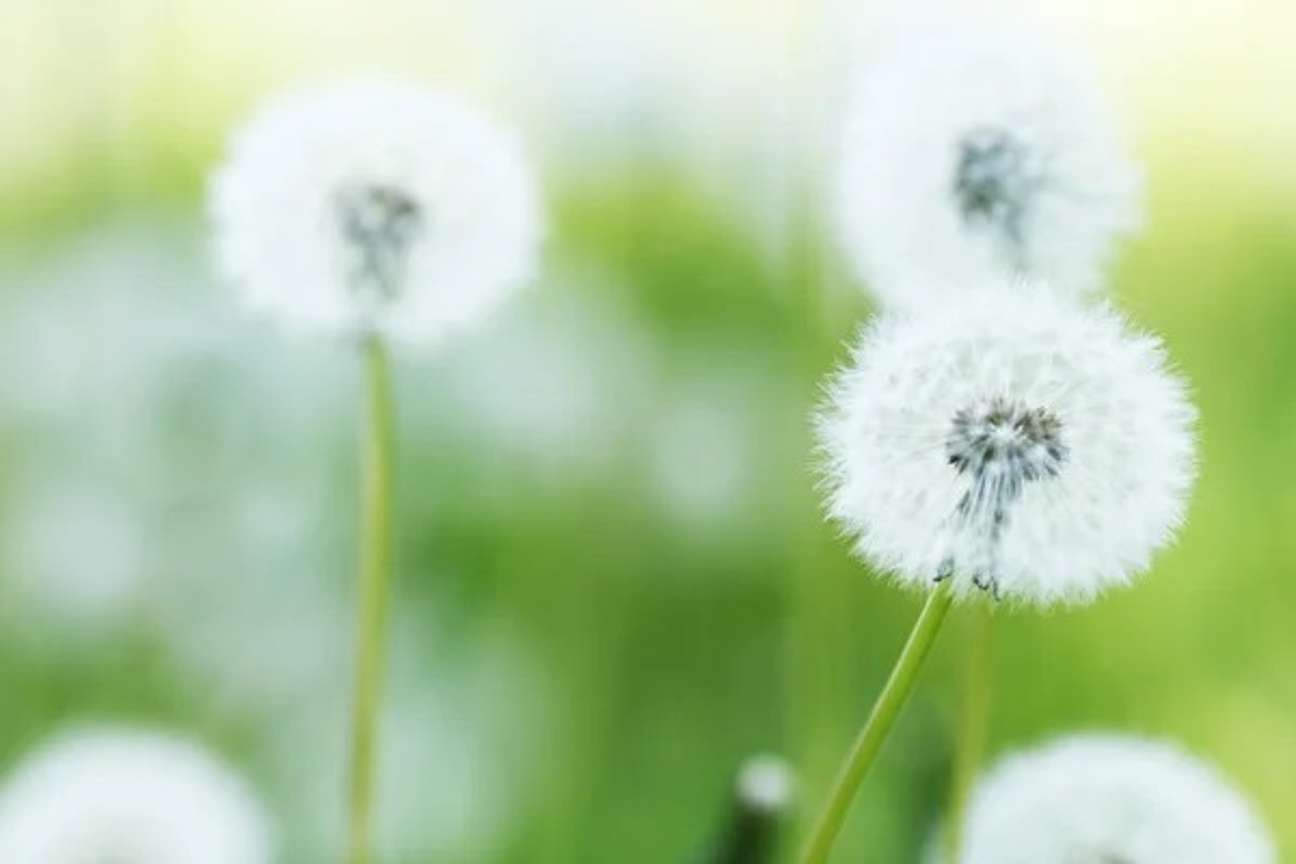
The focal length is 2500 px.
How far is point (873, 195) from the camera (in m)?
0.370
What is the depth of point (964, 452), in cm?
29.4
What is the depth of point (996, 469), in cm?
29.1
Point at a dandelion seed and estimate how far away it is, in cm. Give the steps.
Location: (1009, 443)
Edges: (824, 430), (1191, 461)
Apparent size = sqrt((1191 - 824)**2 + (461 - 430)**2) = 368 px
Physical size ~ 4.4 cm
Distance = focal length * physical size / apparent size = 2500 * 4.4 / 368 = 29.9 cm
